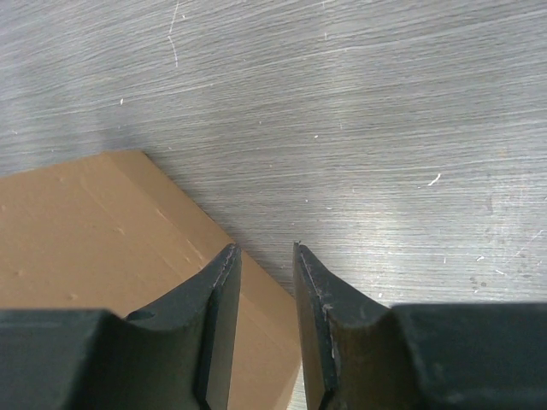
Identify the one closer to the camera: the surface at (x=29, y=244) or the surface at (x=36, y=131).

surface at (x=29, y=244)

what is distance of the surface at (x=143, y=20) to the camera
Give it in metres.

0.325

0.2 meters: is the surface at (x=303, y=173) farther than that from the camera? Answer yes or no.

yes

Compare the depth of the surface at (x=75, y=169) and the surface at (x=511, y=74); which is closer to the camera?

surface at (x=511, y=74)

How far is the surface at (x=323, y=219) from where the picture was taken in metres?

0.306

